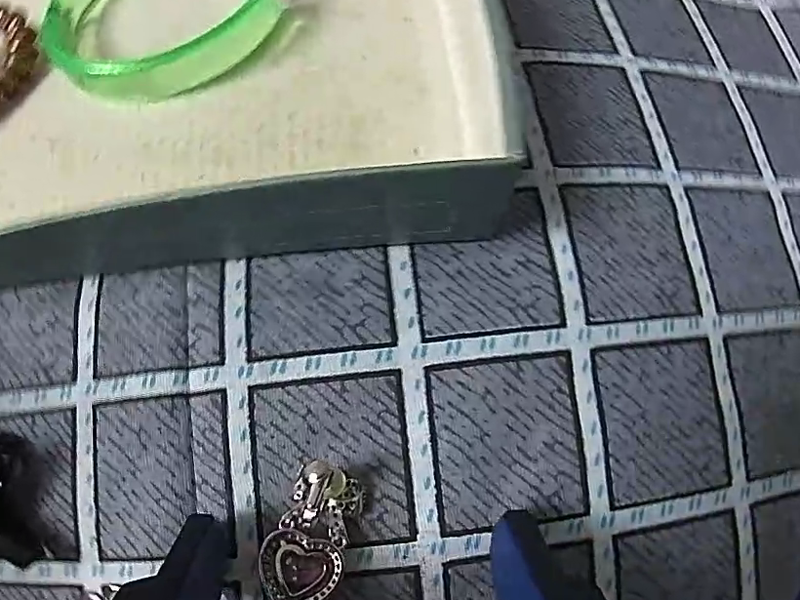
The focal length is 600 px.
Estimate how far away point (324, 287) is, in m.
0.132
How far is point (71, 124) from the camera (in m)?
0.142
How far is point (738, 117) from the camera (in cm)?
14.1
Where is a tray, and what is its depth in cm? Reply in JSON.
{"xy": [373, 123], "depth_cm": 13.9}
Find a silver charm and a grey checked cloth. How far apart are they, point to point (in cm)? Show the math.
Silver charm: at (302, 554), depth ≈ 11.8 cm
Grey checked cloth: at (714, 342), depth ≈ 12.6 cm
Offset in the image plane ≈ 10.6 cm
Depth offset = 12.6 − 11.8 = 0.8 cm
Straight-line distance = √(offset in the image plane² + depth offset²) = √(10.6² + 0.8²) = 10.6 cm
